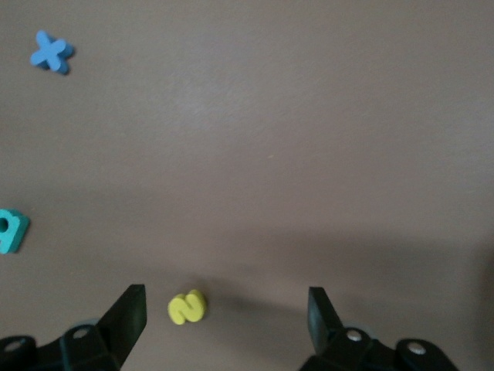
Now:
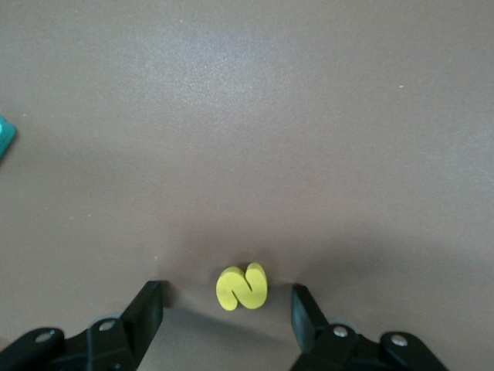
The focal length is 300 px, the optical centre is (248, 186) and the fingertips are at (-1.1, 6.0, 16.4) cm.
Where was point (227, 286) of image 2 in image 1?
[175, 308]
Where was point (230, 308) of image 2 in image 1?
[179, 322]
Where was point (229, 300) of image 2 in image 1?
[179, 317]
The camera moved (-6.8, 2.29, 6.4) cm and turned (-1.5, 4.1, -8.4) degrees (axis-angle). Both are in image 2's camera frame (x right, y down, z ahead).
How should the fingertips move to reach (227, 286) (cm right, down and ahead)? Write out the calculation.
Match in image 1: (175, 308)
Lens distortion: small
With the camera's turn undone = (175, 308) rotated by (1.5, -4.1, 8.4) degrees = (136, 288)
Parallax in x = 136 - 227 = -91 px
Pixels from centre = 136 - 248 = -112 px
Depth = (focal length * move right - pixels from centre * move ahead) / parallax = (300 * (-6.8) - (-112) * 6.4) / (-91) = (-2040 - (-716.8)) / (-91) = -1323.2 / (-91) = 14.5 cm
Right of the camera = (x - centre x) * depth / focal length = (227 - 248) * 14.5 / 300 = -1.0 cm
Down from the camera = (y - centre y) * depth / focal length = (286 - 186) * 14.5 / 300 = 4.8 cm
Offset = (right, down, depth) - fingertips = (-1.0, 4.8, 14.5) - (-1.1, 6.0, 16.4) = (0.1, -1.2, -1.9) cm
Between the fingers? maybe
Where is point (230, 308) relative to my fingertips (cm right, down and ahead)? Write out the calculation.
Match in image 1: (179, 322)
Lens distortion: small
With the camera's turn undone = (179, 322) rotated by (1.5, -4.1, 8.4) degrees = (138, 302)
Parallax in x = 138 - 230 = -92 px
Pixels from centre = 138 - 248 = -110 px
Depth = (focal length * move right - pixels from centre * move ahead) / parallax = (300 * (-6.8) - (-110) * 6.4) / (-92) = (-2040 - (-704)) / (-92) = -1336 / (-92) = 14.5 cm
Right of the camera = (x - centre x) * depth / focal length = (230 - 248) * 14.5 / 300 = -0.9 cm
Down from the camera = (y - centre y) * depth / focal length = (308 - 186) * 14.5 / 300 = 5.9 cm
Offset = (right, down, depth) - fingertips = (-0.9, 5.9, 14.5) - (-1.1, 6.0, 16.4) = (0.2, -0.1, -1.9) cm
Between the fingers? yes
